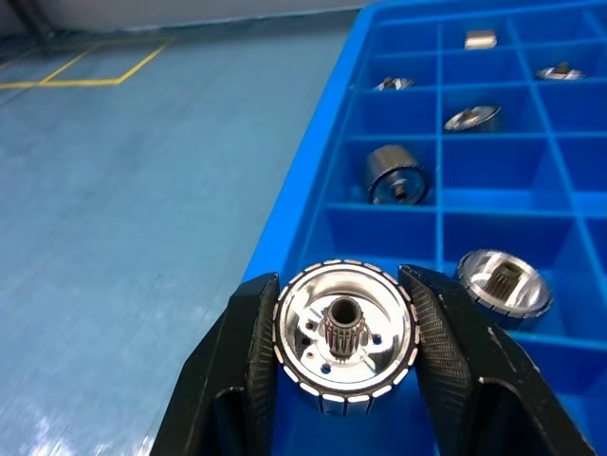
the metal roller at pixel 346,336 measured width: 3.5cm
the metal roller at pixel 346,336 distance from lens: 8.3cm
